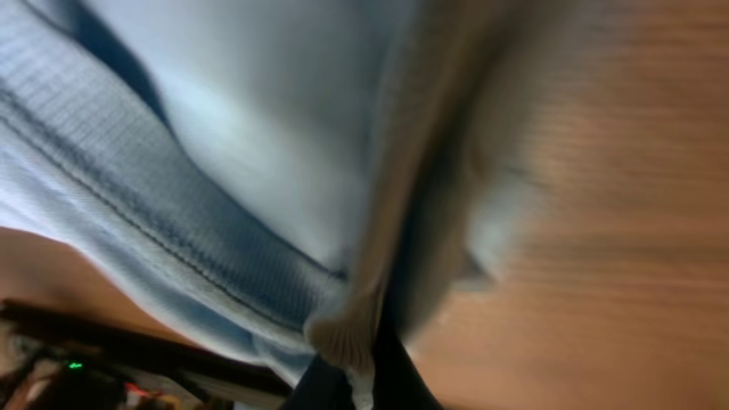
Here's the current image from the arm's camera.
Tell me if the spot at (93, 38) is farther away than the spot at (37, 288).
No.

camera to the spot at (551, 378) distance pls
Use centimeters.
18.2 cm.

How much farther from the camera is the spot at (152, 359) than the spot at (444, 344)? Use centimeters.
13.0 cm.

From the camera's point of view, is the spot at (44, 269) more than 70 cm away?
No.

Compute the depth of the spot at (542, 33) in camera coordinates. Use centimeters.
7.2 cm.

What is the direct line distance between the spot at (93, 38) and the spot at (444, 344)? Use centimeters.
18.3 cm.

